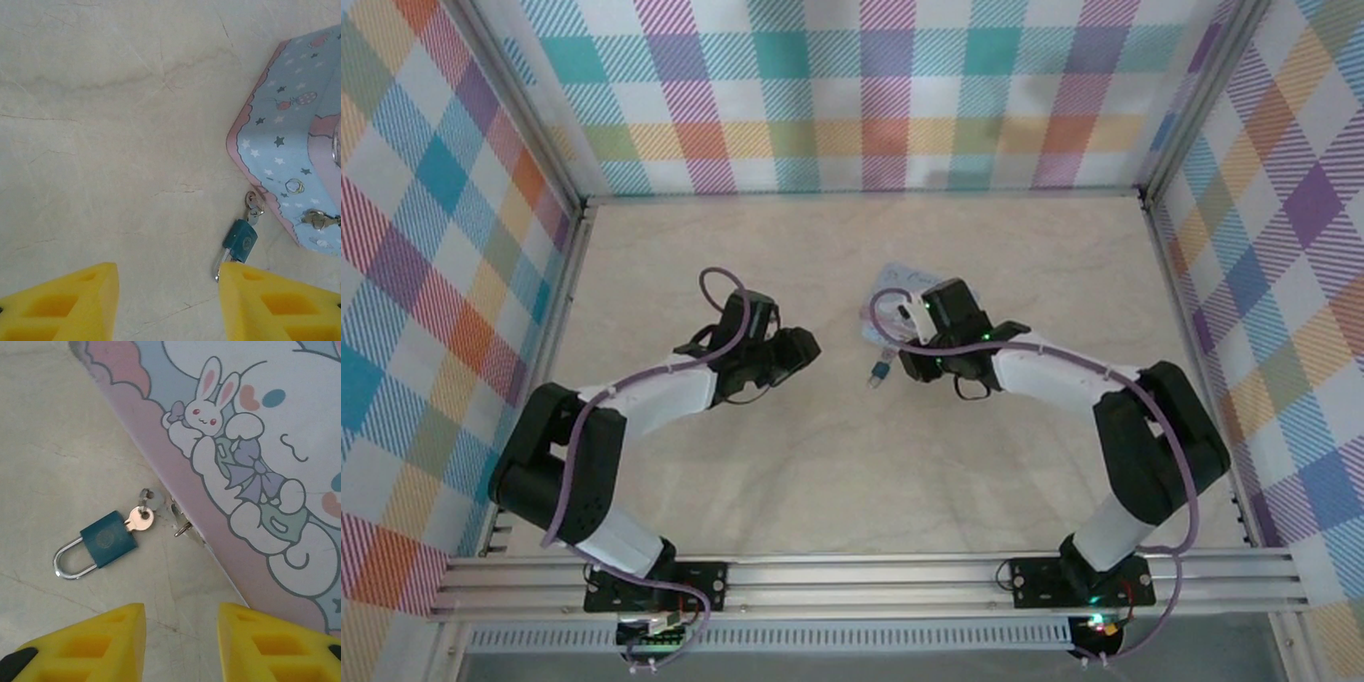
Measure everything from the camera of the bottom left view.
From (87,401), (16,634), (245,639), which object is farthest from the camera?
(87,401)

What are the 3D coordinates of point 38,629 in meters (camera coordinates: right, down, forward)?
(-0.076, 0.068, 0.161)

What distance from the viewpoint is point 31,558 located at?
0.168 metres

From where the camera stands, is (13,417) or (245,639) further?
(13,417)

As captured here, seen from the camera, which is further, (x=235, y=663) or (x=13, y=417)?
(x=13, y=417)

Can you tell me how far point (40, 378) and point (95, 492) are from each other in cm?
9.0

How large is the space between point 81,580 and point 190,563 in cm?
6.4

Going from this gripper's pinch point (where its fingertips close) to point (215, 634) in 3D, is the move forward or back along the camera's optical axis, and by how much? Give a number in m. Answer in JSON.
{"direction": "forward", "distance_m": 0.058}

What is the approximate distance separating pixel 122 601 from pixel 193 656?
0.161 ft

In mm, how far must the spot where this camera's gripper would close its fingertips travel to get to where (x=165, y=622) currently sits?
67

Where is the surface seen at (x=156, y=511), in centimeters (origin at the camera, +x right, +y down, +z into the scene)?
(-0.8, 0.0, 16.5)

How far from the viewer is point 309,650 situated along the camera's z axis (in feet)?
0.201

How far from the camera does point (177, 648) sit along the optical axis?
151mm

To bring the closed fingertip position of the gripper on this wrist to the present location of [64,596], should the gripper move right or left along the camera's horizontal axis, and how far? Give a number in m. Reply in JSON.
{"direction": "left", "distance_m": 0.065}

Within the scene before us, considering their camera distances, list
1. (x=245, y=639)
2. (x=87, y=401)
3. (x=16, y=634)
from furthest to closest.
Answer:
(x=87, y=401) → (x=16, y=634) → (x=245, y=639)

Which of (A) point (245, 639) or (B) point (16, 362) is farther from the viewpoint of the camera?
(B) point (16, 362)

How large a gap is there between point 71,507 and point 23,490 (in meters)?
0.034

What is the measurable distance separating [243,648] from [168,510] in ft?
0.354

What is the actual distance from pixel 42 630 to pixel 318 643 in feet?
0.490

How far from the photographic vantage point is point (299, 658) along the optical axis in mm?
58

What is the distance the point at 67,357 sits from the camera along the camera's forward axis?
0.621 ft

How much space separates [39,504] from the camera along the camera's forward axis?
0.173 metres

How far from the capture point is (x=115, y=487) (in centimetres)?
17.0

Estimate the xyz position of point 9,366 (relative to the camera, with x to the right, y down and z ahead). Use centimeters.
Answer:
(-11.0, -10.0, 19.3)

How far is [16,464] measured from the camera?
7.07 inches

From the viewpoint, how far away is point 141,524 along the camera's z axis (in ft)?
0.528

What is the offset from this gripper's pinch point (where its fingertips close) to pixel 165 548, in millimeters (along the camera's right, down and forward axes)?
(-7, -14, 68)
